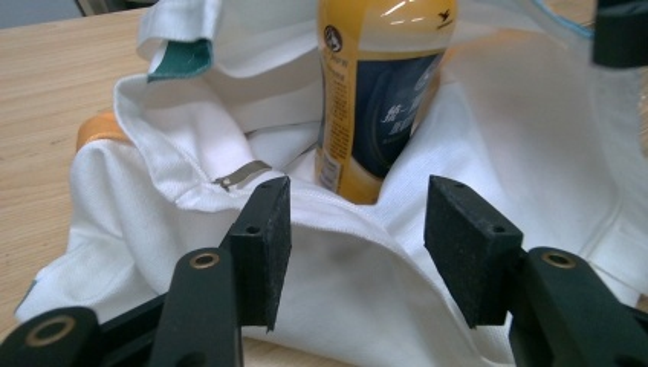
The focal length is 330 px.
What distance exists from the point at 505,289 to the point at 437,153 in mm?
108

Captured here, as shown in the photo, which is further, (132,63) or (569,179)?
(132,63)

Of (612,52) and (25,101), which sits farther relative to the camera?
(25,101)

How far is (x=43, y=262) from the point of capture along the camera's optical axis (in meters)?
0.19

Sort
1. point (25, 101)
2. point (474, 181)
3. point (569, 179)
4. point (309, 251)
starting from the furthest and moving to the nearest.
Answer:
point (25, 101) → point (569, 179) → point (474, 181) → point (309, 251)

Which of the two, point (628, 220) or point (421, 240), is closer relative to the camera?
point (421, 240)

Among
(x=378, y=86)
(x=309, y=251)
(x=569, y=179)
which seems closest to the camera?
(x=309, y=251)

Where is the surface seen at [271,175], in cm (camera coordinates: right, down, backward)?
(-2.6, -0.4, -16.3)

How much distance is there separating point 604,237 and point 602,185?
3.1cm

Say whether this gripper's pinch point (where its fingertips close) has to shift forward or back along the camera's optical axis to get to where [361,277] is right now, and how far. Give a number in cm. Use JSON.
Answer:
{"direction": "forward", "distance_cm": 2.6}

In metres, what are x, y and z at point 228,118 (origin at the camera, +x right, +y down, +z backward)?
(-0.056, -0.038, -0.193)

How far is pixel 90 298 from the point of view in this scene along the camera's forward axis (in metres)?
0.15

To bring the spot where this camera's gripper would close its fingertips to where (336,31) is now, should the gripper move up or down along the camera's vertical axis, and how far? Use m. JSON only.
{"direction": "up", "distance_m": 0.069}

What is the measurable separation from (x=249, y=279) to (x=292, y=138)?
0.17 m

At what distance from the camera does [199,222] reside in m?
0.13

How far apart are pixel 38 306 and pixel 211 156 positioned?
0.306ft

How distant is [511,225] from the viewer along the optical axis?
0.235ft

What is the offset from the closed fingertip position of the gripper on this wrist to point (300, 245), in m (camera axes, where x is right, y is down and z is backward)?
(-0.018, 0.015, -0.009)

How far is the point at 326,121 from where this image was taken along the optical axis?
181mm

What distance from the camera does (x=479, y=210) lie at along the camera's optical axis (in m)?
0.08

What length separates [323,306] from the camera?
0.467 ft

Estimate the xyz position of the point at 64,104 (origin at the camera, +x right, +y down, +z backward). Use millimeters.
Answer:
(-217, -66, -275)

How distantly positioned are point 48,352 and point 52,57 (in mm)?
381

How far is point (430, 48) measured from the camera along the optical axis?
133mm

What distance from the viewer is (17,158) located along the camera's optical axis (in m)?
0.24

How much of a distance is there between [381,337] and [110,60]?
0.35 metres

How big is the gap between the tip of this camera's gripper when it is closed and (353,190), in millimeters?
86
